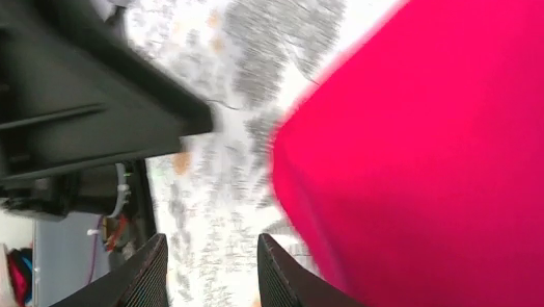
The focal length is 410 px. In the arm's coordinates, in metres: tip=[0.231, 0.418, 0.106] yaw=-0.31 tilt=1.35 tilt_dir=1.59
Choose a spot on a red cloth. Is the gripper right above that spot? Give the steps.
Red cloth: pixel (433, 175)
Spot straight below the gripper: (363, 259)
Error right in the image: about 0.055 m
Error up in the image: about 0.021 m
Image right, in the arm's axes = (cos(yaw), sin(yaw)) = (cos(-0.31), sin(-0.31)) = (0.952, -0.305)
Image up, in the arm's axes = (-sin(yaw), cos(yaw)) = (0.305, 0.952)
Move = error right * image right + error up * image up = 0.055 * (0.952, -0.305) + 0.021 * (0.305, 0.952) = (0.059, 0.003) m
Target = tip + move = (0.231, 0.418) + (0.059, 0.003) = (0.290, 0.421) m
Distance to move = sqrt(0.059^2 + 0.003^2) = 0.059 m
Lined up (within 0.02 m)? 0.059 >= 0.02, so no
